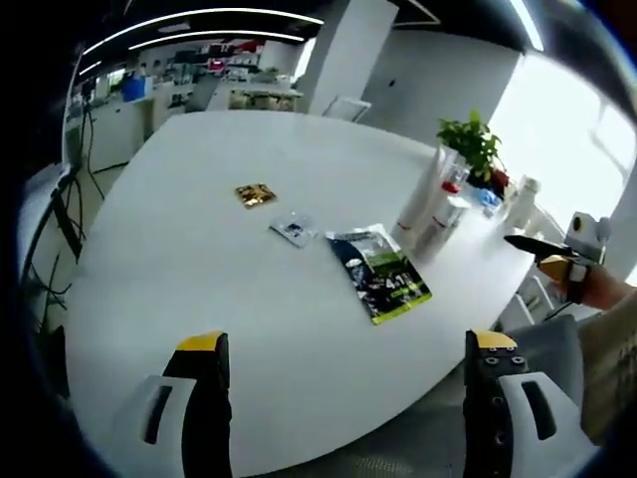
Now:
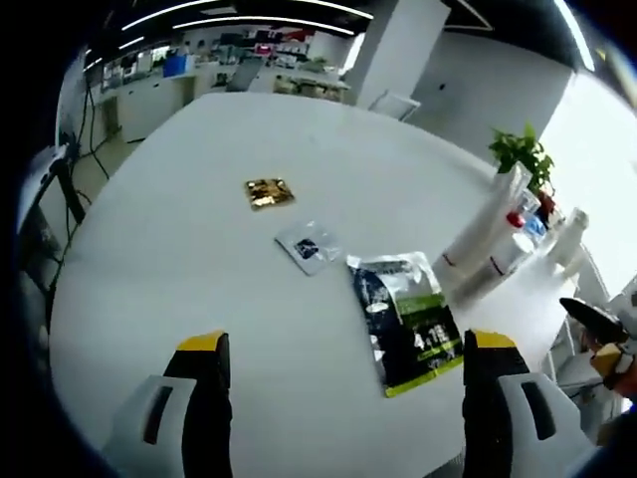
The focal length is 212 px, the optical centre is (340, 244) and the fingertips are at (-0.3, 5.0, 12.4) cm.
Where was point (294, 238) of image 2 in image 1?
[283, 224]
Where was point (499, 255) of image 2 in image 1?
[439, 214]
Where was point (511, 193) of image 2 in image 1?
[439, 167]
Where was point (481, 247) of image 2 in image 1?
[425, 211]
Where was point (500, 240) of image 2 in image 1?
[439, 204]
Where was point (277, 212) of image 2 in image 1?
[264, 208]
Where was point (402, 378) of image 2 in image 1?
[383, 310]
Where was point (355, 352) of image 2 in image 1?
[342, 295]
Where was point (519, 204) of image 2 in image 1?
[451, 175]
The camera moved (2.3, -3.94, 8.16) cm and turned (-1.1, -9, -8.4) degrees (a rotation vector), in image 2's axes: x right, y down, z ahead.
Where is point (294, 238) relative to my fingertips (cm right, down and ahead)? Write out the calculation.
Same point in image 1: (283, 224)
Lens distortion: small
With the camera's turn undone = (283, 224) rotated by (1.1, 9, 8.4) degrees = (321, 215)
Parallax in x = 321 - 294 = 27 px
Pixels from centre = 321 - 340 = -19 px
Depth = (focal length · move right - pixels from centre · move ahead) / parallax = (212 · 2.3 - (-19) · 8.16) / 27 = (487.6 - (-155.04)) / 27 = 642.64 / 27 = 23.8 cm
Right of the camera = (x - centre x) · depth / focal length = (294 - 340) · 23.8 / 212 = -5.2 cm
Down from the camera = (y - centre y) · depth / focal length = (238 - 244) · 23.8 / 212 = -0.7 cm
From the fingertips = (right, down, depth) - fingertips = (-5.2, -0.7, 23.8) - (-0.3, 5.0, 12.4) = (-4.9, -5.7, 11.4) cm
Between the fingers? no
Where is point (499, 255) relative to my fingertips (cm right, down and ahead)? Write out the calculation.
Same point in image 1: (439, 214)
Lens distortion: too large to triangulate
Depth ≈ 18.9 cm
Right of the camera ≈ 18.0 cm
Down from the camera ≈ 1.2 cm
From the fingertips = (right, down, depth) - fingertips = (18.0, 1.2, 18.9) - (-0.3, 5.0, 12.4) = (18.3, -3.8, 6.5) cm
Between the fingers? no
